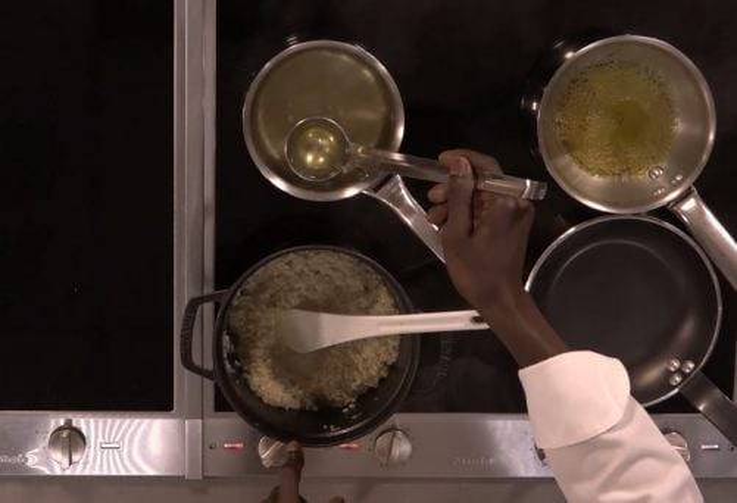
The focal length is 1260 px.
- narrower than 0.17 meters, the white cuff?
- yep
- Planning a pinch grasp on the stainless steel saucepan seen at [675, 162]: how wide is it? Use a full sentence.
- The real width of the stainless steel saucepan seen at [675, 162] is roughly 0.18 meters.
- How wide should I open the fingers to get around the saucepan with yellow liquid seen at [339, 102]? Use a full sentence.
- The saucepan with yellow liquid seen at [339, 102] is approximately 0.16 meters in width.
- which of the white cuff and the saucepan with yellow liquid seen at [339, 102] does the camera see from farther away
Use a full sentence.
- Of the two, the white cuff and the saucepan with yellow liquid seen at [339, 102], the farther is the saucepan with yellow liquid.
